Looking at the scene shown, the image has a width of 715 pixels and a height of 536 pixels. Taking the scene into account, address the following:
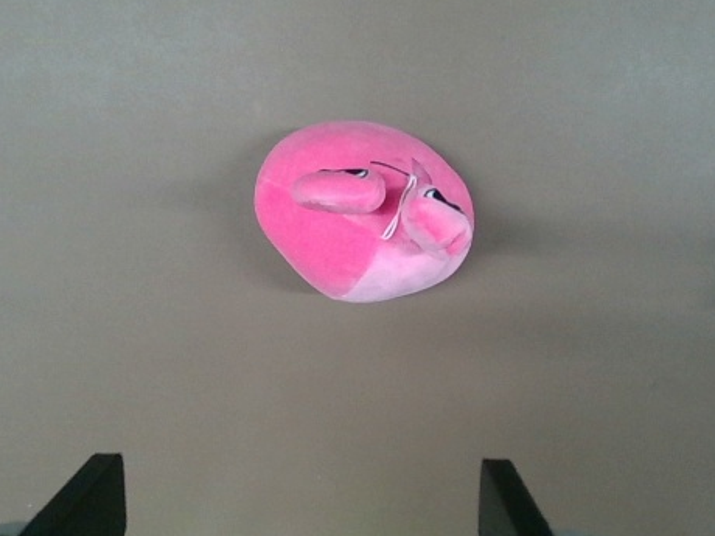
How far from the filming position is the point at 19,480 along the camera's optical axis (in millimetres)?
642

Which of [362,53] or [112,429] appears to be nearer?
[362,53]

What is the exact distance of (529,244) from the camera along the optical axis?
57.7 cm

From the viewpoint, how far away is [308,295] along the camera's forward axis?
0.591m

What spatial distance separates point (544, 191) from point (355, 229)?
0.225 meters

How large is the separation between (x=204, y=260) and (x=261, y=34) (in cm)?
21.6

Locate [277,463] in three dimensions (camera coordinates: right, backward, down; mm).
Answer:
(-85, -632, 206)

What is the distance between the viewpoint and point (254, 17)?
533mm

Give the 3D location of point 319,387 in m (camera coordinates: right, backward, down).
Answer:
(-0.039, -0.612, 0.122)

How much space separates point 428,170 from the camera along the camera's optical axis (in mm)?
467

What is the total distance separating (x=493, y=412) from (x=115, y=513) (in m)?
0.517

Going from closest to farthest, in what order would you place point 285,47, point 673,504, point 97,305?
point 285,47, point 97,305, point 673,504

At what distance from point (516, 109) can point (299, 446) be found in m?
0.397

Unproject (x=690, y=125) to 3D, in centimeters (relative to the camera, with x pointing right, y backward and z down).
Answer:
(30.2, -55.0, -13.0)

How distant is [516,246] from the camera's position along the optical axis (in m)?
0.578

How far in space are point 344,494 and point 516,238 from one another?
0.322m

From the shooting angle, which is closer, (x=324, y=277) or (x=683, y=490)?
(x=324, y=277)

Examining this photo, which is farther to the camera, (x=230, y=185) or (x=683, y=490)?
(x=683, y=490)

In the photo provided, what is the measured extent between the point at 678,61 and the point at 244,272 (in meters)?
0.439

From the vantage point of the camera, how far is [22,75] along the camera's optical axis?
54.6 cm

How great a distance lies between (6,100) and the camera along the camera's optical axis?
1.809 ft

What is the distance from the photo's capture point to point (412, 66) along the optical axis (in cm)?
54.2

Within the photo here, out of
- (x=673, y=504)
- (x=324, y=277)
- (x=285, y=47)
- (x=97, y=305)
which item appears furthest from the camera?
(x=673, y=504)
